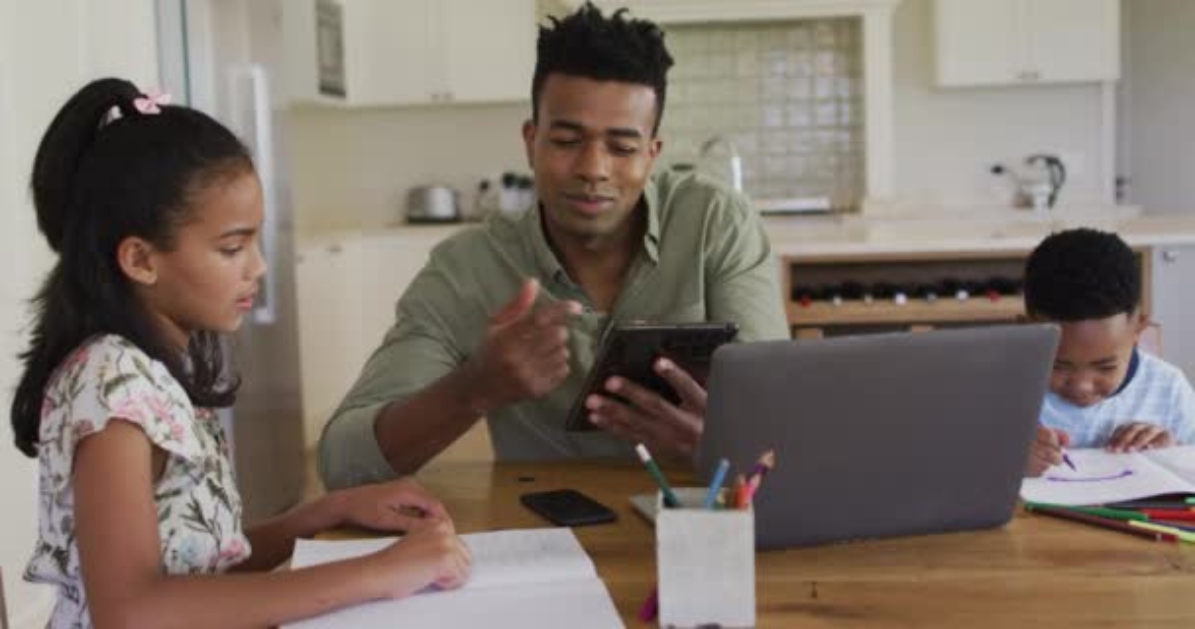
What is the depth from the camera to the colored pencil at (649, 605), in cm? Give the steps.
Edge pixels: (655, 587), (646, 623)
Actual size parallel to the image plane ≈ 3.0 cm
Size in the image = √((655 - 646)² + (623 - 587)²) = 37 px
Focal length ≈ 1250 px
Depth = focal length · actual size / size in the image = 1250 · 3.0 / 37 = 101.4 cm
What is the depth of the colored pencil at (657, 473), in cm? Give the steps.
Edge pixels: (638, 443), (675, 507)
Actual size parallel to the image plane ≈ 5.8 cm
Size in the image = √((675 - 638)² + (507 - 443)²) = 74 px
Depth = focal length · actual size / size in the image = 1250 · 5.8 / 74 = 98.0 cm
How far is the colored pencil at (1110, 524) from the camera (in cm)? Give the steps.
Edge pixels: (1027, 504), (1194, 542)
Actual size parallel to the image plane ≈ 17.4 cm
Size in the image = √((1194 - 1027)² + (542 - 504)²) = 171 px
Depth = focal length · actual size / size in the image = 1250 · 17.4 / 171 = 127.2 cm
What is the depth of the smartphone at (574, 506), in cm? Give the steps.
Edge pixels: (525, 508), (611, 508)
Actual size parallel to the image plane ≈ 9.4 cm
Size in the image = 611 - 525 = 86 px
Depth = focal length · actual size / size in the image = 1250 · 9.4 / 86 = 136.6 cm
